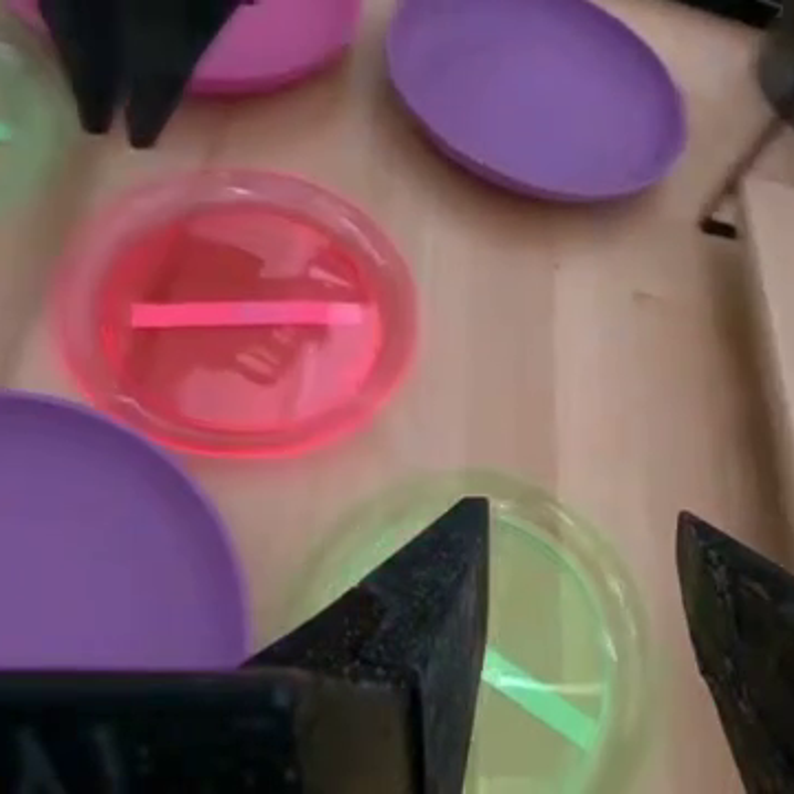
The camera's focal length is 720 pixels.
**Which way should someone move the purple plate near x=532, y=84 so it appears centred left-to-right in the photo, with the camera unchanged?
a: left b: right**
a

**For the gripper to move toward the purple plate near x=532, y=84, is the correct image-space direction up or down?
a: up b: down**
a

**Does 90 cm of forward motion overshoot the purple plate near x=532, y=84, in terms of where the gripper's fingertips end up?
a: Yes b: No**
a

